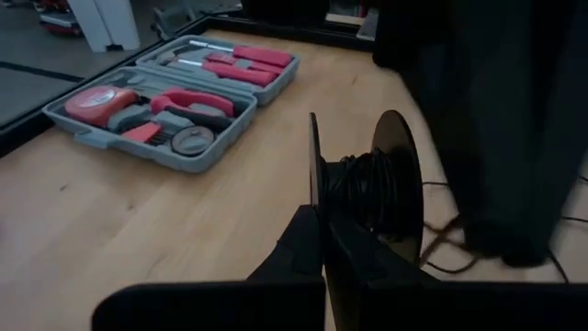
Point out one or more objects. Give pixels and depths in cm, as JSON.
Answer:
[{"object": "black spool", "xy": [372, 188], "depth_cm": 12.6}, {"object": "open grey tool case", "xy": [175, 97], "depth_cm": 34.2}]

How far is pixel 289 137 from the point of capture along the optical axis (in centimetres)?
32.6

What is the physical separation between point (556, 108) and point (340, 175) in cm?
7.7

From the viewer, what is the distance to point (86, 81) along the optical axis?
0.367 metres

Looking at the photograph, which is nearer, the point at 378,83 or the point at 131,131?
the point at 131,131

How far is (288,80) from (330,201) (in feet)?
1.028

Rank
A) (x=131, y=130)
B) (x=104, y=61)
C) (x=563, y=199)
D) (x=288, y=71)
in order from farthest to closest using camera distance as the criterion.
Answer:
(x=104, y=61) > (x=288, y=71) > (x=131, y=130) > (x=563, y=199)

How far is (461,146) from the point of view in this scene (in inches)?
2.68

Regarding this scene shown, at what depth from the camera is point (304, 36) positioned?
51.8 centimetres

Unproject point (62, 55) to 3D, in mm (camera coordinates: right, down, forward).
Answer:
(-1757, -847, 2219)

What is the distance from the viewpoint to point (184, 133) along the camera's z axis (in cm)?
29.6

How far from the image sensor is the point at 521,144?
0.192 ft

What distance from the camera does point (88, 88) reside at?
340 millimetres

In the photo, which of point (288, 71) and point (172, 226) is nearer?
point (172, 226)

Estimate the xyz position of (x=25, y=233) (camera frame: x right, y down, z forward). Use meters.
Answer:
(-0.210, 0.051, 0.229)

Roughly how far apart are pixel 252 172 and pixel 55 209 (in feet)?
0.547

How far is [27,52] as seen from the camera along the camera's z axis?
7.300ft

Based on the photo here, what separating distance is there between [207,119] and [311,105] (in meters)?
0.133
